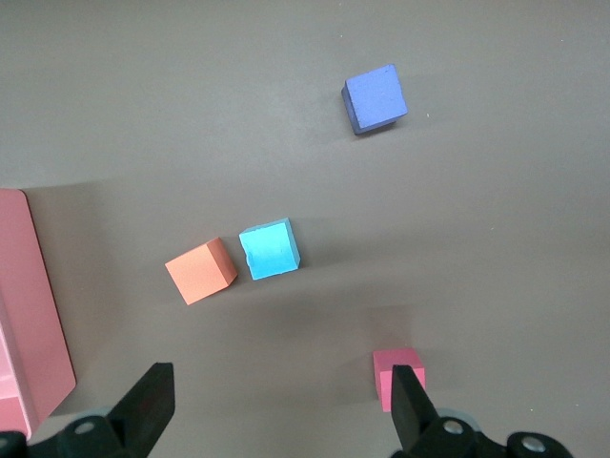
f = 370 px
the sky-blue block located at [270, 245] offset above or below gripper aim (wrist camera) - up by 2.2cm
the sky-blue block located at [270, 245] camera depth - 44.9cm
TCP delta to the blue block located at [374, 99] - right by 8.6cm; up by 19.2cm; forward by 27.9cm
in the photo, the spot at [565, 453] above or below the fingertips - below
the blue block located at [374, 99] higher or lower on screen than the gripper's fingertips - higher
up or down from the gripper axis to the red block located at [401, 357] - down
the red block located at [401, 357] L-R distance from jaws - right by 13.9cm
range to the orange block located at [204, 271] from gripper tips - 31.7cm
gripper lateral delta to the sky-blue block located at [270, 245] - left by 3.6cm
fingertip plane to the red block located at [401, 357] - 33.4cm
